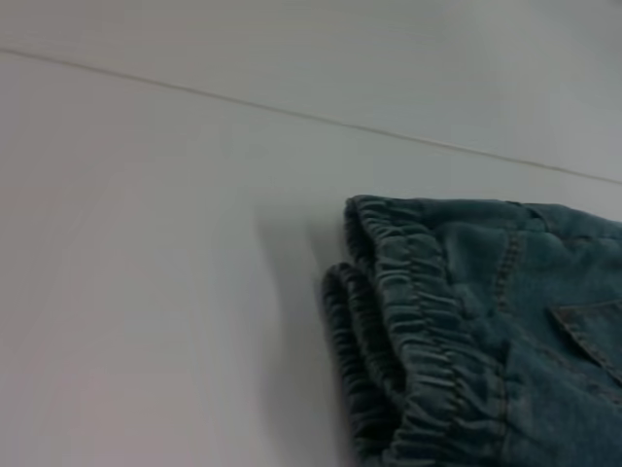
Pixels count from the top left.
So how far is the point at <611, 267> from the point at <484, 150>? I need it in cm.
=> about 13.8 cm
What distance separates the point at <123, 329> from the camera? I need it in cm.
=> about 24.6 cm
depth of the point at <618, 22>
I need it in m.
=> about 1.026 m
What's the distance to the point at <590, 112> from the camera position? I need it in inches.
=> about 25.3 in
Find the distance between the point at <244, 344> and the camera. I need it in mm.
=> about 264 mm
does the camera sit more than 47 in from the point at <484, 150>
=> no
